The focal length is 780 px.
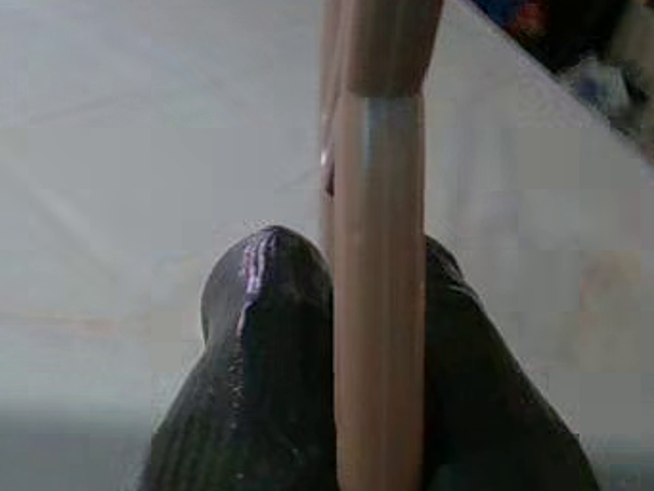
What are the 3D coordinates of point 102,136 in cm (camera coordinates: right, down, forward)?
(-9.7, -4.7, 32.4)

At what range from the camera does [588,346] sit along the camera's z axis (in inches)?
11.19

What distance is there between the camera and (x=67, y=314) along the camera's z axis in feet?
0.71

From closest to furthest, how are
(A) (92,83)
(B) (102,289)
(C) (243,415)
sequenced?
(C) (243,415), (B) (102,289), (A) (92,83)

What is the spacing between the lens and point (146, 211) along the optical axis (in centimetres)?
27.9

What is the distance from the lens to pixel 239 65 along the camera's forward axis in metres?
0.45

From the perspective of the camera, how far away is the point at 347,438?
0.194 feet

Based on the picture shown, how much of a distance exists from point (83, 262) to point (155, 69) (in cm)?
19.9

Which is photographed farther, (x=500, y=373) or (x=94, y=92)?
(x=94, y=92)

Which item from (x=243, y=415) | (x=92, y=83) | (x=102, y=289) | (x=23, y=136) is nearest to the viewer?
(x=243, y=415)

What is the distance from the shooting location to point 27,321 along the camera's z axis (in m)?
0.21

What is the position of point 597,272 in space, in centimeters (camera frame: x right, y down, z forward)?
(11.5, 1.1, 33.9)

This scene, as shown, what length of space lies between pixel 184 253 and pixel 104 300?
42mm

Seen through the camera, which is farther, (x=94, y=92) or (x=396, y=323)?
(x=94, y=92)

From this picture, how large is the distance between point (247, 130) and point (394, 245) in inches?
12.62

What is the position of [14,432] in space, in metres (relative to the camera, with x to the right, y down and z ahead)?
(-0.076, 0.045, 0.183)

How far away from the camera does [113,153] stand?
314mm

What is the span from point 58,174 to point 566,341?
19.7cm

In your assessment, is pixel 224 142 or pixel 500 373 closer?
pixel 500 373

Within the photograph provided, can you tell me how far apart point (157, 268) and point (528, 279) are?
0.496ft

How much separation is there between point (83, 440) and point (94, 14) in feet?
1.14

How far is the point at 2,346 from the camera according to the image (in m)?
0.20

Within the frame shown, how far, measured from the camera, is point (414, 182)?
2.39 inches
